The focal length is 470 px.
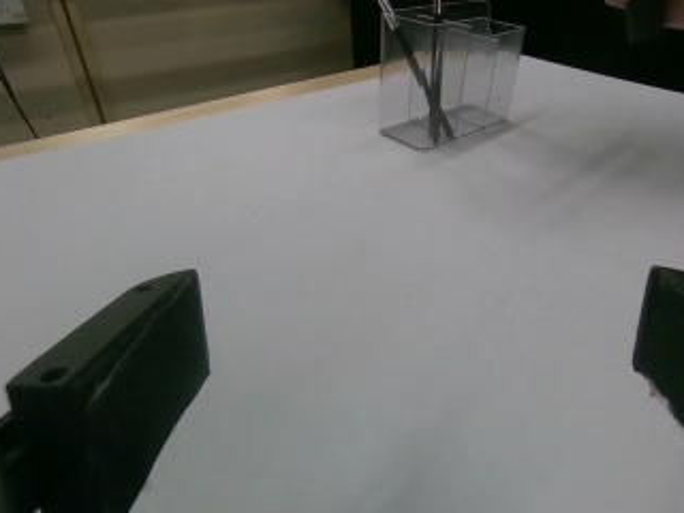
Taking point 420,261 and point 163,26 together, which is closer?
point 420,261

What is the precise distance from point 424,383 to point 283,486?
0.072 meters

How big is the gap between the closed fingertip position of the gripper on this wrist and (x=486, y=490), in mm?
98

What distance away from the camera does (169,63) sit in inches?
56.96

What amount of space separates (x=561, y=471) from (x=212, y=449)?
0.433 feet

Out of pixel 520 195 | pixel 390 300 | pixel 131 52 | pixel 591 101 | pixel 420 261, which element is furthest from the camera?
pixel 131 52

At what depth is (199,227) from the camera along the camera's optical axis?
0.303m

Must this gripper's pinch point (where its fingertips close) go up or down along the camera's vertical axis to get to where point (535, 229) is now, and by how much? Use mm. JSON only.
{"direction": "up", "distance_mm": 25}

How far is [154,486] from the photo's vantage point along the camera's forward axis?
6.66 inches

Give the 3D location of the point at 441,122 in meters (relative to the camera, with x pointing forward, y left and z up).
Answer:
(0.389, -0.085, 0.113)

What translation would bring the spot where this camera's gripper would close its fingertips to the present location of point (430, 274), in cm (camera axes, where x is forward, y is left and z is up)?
(14.9, -3.3, -0.3)

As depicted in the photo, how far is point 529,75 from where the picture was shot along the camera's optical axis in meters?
0.571

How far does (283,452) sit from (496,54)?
36.3 cm

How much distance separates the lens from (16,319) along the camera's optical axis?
239 millimetres

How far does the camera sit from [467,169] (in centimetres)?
36.5

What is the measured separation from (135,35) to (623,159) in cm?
139.5

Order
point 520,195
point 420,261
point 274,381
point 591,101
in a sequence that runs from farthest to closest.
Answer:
point 591,101
point 520,195
point 420,261
point 274,381

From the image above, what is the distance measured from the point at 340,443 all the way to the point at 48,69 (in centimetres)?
145.6

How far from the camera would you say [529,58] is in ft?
2.075

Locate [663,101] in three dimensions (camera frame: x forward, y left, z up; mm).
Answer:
(492, -361, 174)

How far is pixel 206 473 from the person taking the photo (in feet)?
0.565

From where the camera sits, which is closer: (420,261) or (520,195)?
(420,261)

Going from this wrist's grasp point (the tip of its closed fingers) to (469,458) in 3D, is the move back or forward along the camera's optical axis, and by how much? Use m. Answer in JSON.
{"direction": "forward", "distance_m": 0.060}

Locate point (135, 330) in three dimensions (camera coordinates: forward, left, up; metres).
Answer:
(0.072, 0.031, -0.011)

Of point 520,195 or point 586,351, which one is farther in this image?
point 520,195

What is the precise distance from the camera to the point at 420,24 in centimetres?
34.9

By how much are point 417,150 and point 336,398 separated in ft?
0.845
